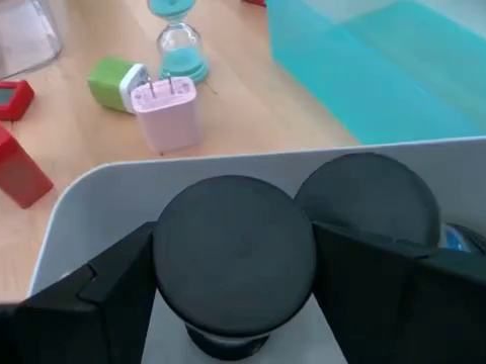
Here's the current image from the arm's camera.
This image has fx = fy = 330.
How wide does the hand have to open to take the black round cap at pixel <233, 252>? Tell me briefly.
Around 42 mm across.
